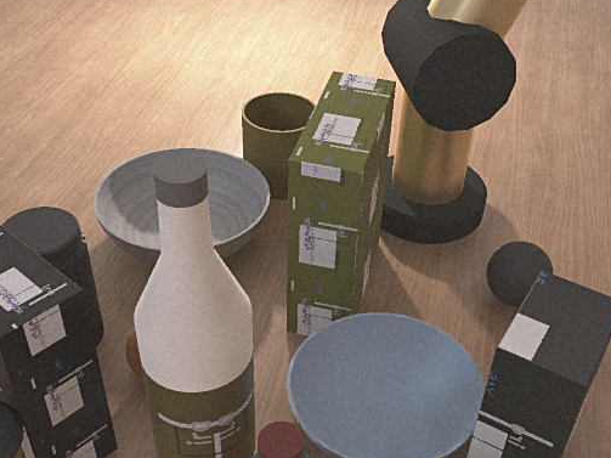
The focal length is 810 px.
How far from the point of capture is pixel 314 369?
2.318 ft

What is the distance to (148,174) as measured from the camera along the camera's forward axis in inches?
36.04

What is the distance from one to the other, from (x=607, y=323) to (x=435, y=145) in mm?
323

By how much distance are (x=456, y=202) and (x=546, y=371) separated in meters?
0.379

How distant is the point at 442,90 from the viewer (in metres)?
0.774

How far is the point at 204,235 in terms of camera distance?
1.594 ft

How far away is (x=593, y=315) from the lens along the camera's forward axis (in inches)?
22.53

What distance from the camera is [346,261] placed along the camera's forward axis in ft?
2.314

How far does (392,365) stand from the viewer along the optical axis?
73.2cm

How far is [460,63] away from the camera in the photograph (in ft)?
2.489

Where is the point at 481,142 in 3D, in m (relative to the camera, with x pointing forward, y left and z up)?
(1.050, -0.229, 0.113)

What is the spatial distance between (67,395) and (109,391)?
12.6cm

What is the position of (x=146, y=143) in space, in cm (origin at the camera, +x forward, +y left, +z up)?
(102.3, 19.5, 10.4)
